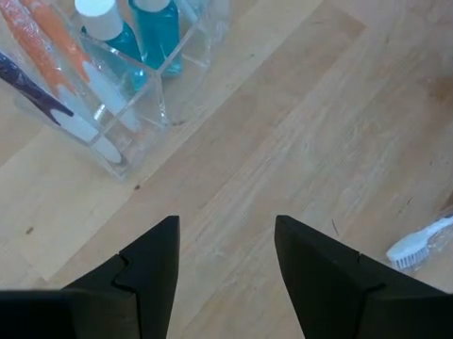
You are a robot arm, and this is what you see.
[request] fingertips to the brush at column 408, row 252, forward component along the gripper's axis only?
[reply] About 8.8 centimetres
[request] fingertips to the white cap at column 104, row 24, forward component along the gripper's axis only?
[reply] About 9.4 centimetres
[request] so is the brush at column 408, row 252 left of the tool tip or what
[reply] No
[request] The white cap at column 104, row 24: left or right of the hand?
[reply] Left
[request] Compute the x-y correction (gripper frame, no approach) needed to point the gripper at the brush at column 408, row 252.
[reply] 14.0 centimetres right and 7.3 centimetres down
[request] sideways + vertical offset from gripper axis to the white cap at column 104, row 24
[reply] 6.4 centimetres left and 7.6 centimetres up
